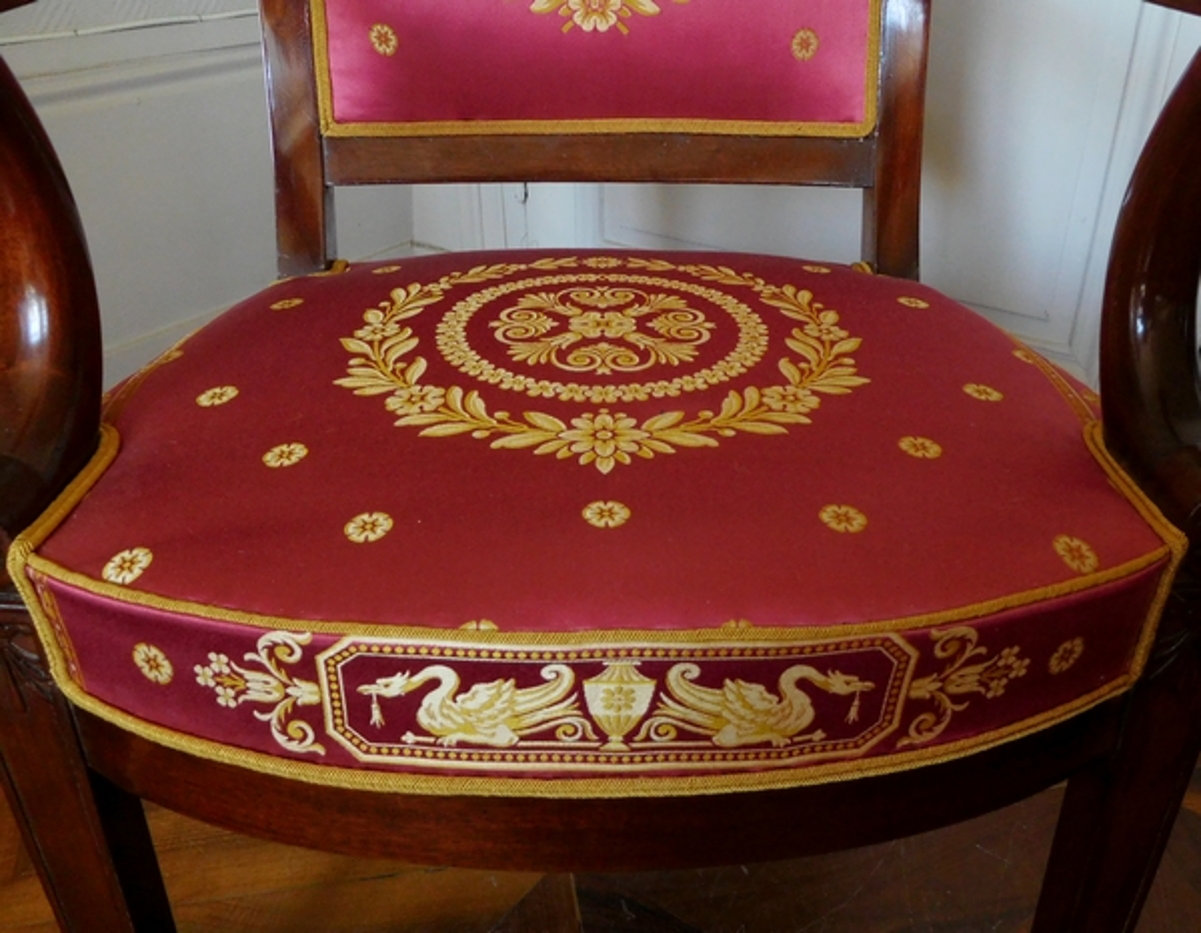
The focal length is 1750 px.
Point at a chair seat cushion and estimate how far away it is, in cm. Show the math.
Location: (599, 533)
Opposite edges: (15, 549), (1167, 525)
Size in the image = √((1167 - 15)² + (549 - 525)²) = 1152 px
Actual size ≈ 55.0 cm
Distance = focal length · actual size / size in the image = 1750 · 55.0 / 1152 = 83.6 cm
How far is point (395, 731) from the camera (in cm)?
81.1
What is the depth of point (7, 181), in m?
0.872
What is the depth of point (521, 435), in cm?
89.6
